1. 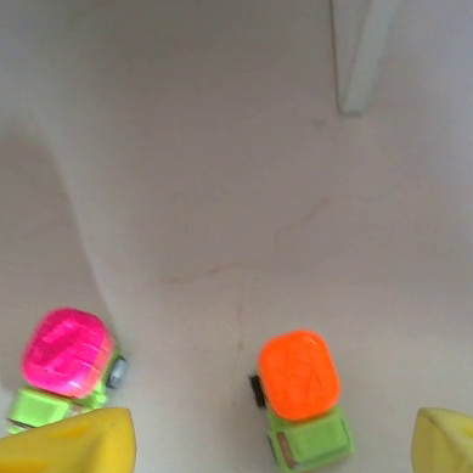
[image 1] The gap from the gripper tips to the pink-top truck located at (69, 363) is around 96 millimetres.
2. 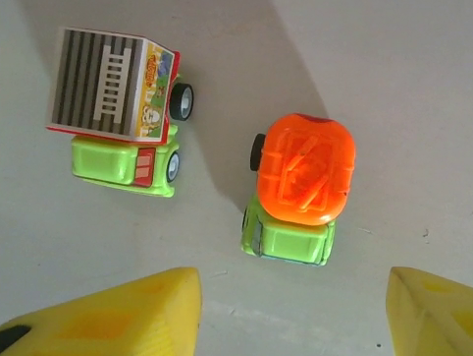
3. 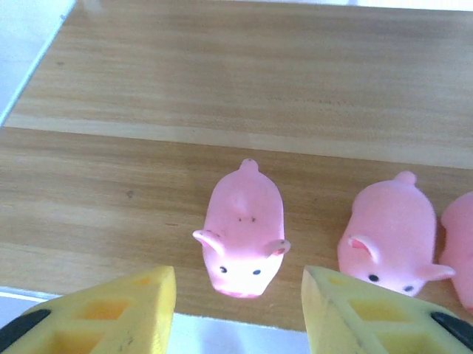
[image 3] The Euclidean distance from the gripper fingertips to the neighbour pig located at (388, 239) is 52 millimetres.
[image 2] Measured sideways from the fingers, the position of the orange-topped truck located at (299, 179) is 1 millimetre right.
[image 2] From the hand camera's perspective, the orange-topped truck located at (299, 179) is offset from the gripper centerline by 20 millimetres up.
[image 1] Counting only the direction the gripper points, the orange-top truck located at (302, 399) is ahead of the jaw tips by 52 millimetres.
